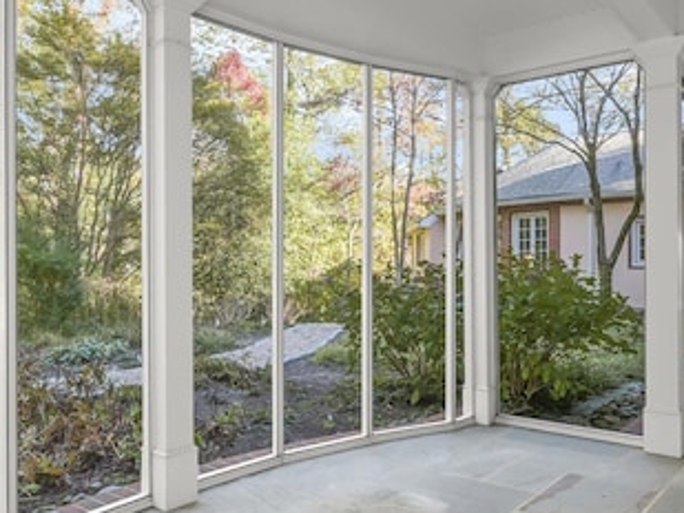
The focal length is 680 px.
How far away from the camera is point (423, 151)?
15.7ft

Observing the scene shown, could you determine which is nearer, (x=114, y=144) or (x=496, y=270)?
(x=114, y=144)

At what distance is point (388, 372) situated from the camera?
4815mm

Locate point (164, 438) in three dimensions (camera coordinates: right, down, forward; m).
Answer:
(-0.83, 0.85, 3.10)

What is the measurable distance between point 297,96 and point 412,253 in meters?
1.43

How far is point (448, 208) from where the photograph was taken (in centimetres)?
488

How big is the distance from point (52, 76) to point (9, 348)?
114 centimetres

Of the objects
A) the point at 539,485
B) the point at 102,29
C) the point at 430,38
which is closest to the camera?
the point at 102,29

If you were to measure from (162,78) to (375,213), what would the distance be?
5.92 ft

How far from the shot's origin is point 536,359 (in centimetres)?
496

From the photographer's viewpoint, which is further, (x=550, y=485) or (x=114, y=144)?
(x=550, y=485)

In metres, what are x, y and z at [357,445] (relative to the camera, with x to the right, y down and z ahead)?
(0.08, 1.17, 4.25)

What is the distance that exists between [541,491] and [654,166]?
2078mm

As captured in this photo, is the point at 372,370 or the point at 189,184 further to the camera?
the point at 372,370

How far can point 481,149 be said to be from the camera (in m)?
4.97

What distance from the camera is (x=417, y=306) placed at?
16.1 ft

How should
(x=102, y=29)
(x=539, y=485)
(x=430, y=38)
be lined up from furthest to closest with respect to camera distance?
(x=430, y=38)
(x=539, y=485)
(x=102, y=29)

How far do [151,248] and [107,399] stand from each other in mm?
723

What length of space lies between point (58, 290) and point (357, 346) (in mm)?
2153

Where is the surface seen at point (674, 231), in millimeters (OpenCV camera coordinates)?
(1934, -151, 4278)

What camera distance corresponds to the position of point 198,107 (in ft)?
11.3

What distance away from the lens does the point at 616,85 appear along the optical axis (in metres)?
4.64

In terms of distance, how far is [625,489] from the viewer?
11.8 ft
